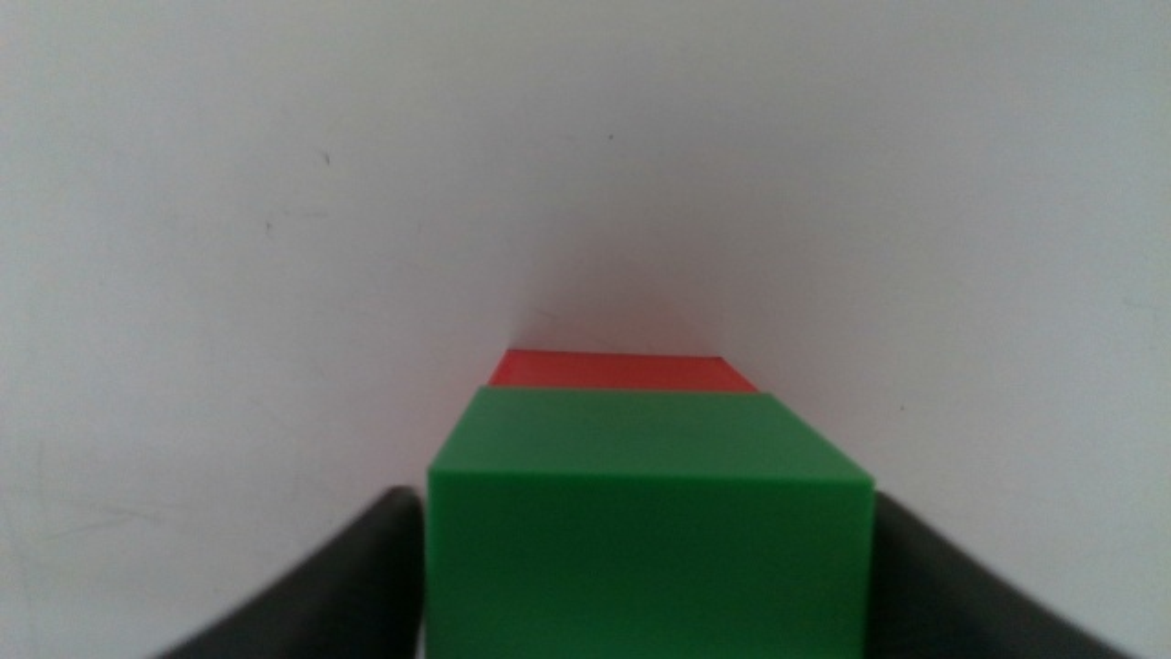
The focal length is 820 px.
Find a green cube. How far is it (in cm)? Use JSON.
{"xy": [652, 515], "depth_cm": 8.4}
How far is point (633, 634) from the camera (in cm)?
8.5
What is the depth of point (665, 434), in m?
0.103
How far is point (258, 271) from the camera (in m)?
0.179
